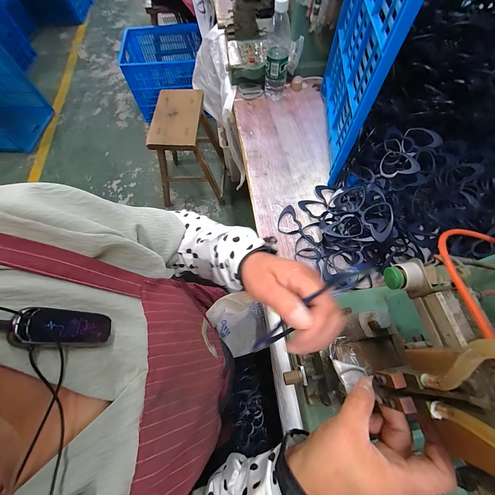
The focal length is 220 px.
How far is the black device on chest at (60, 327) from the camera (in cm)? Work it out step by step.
Edge pixels: (10, 327), (112, 327)
Physical span ≈ 7.8 cm
Span in the image = 112 - 10 = 102 px
Depth = focal length · physical span / span in the image = 220 · 7.8 / 102 = 16.8 cm
